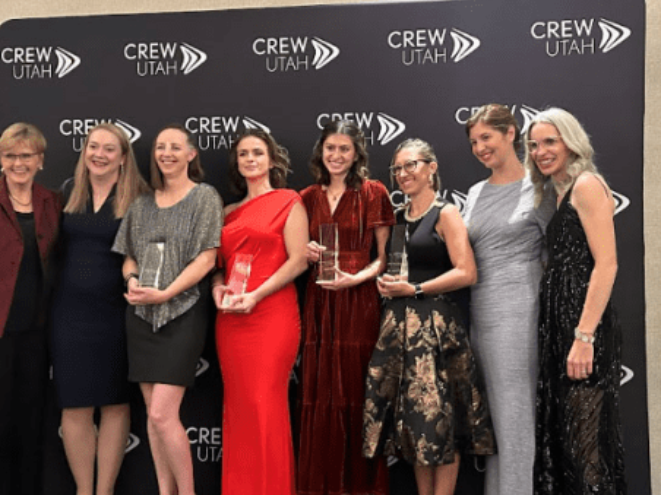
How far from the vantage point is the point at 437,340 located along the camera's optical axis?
320 centimetres

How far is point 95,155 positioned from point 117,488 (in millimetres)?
1787

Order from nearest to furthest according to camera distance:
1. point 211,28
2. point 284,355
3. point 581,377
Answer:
point 581,377, point 284,355, point 211,28

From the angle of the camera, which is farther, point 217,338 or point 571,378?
point 217,338

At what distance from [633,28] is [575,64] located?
31cm

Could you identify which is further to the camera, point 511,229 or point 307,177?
point 307,177

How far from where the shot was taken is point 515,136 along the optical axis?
3400 mm

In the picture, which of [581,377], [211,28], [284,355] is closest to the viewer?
[581,377]

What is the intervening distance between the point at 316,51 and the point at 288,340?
152 centimetres

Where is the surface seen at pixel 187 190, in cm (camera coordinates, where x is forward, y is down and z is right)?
(365, -27, -67)

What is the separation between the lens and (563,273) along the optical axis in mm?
2929

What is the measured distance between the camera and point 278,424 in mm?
3472

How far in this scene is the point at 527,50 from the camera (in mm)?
3829

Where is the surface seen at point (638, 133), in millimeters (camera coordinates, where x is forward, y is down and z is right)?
(3693, -539, 1454)

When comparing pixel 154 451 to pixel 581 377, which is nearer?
pixel 581 377

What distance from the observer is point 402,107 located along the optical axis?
3.94 m

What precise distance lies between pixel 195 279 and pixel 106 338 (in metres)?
0.57

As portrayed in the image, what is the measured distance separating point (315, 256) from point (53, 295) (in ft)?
4.21

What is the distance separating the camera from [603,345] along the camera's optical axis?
2869mm

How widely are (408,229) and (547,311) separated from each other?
687 mm

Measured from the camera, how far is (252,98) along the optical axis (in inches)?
160

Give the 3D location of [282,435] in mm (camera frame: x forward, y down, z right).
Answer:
(3478, 842, -212)
